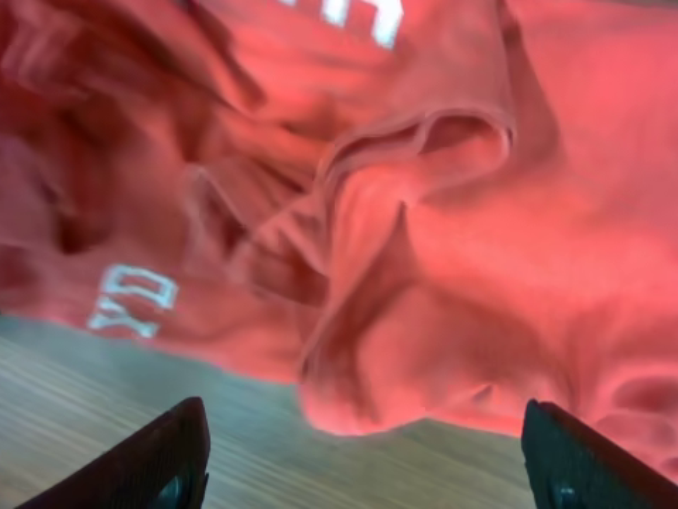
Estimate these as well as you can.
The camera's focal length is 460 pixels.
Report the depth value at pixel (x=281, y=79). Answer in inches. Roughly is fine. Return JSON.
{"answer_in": 7}

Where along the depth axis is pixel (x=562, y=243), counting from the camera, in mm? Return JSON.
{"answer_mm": 159}

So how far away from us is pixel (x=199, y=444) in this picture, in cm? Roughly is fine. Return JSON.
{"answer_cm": 9}

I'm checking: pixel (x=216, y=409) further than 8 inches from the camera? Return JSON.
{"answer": true}

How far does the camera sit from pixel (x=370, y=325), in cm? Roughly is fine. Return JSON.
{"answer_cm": 18}

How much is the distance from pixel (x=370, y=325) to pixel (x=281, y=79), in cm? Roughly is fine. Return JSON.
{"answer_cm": 10}

